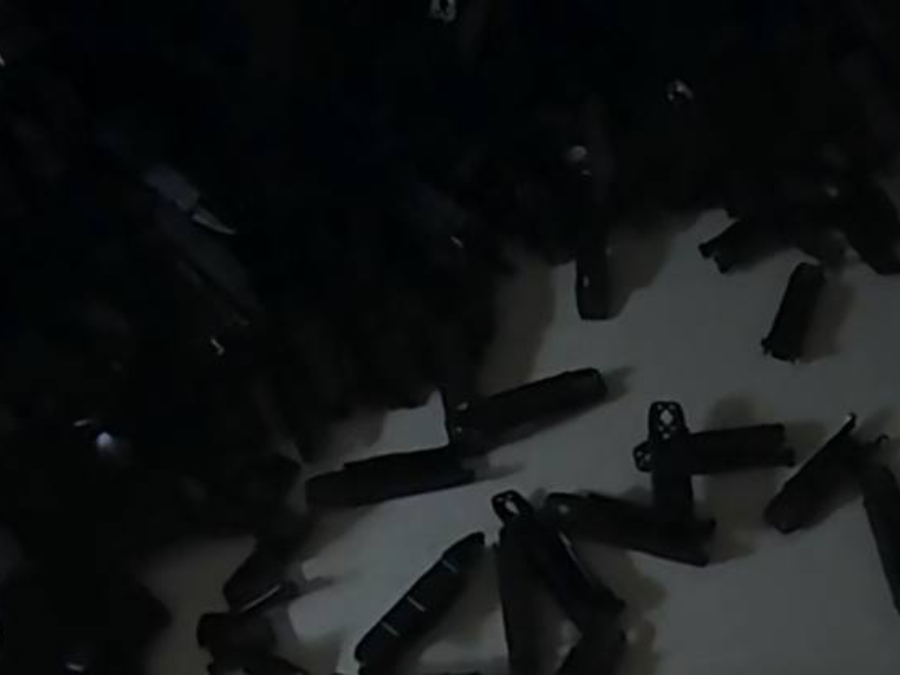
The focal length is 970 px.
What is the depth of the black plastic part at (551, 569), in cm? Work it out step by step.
Endpoints: (494, 495), (602, 617)
True span ~ 6.1 cm
Span in the image = sqrt((602 - 494)**2 + (617 - 495)**2) = 163 px
Depth = focal length * true span / span in the image = 970 * 6.1 / 163 = 36.3 cm
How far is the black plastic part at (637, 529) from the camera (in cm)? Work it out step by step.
Endpoints: (544, 505), (700, 542)
True span ~ 6.2 cm
Span in the image = sqrt((700 - 544)**2 + (542 - 505)**2) = 160 px
Depth = focal length * true span / span in the image = 970 * 6.2 / 160 = 37.6 cm
